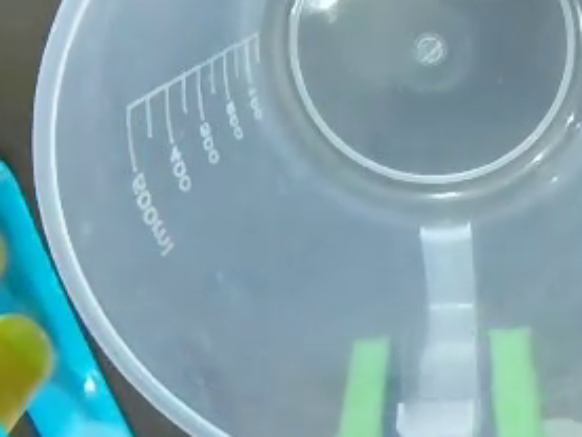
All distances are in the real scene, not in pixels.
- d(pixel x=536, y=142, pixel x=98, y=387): 16.2 centimetres.
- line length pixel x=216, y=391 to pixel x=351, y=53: 10.4 centimetres.
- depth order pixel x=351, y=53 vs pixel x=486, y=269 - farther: Pixel x=351, y=53.
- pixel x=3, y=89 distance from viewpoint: 22.6 centimetres.
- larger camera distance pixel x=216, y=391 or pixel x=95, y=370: Pixel x=95, y=370.
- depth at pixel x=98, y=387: 25.0 centimetres.
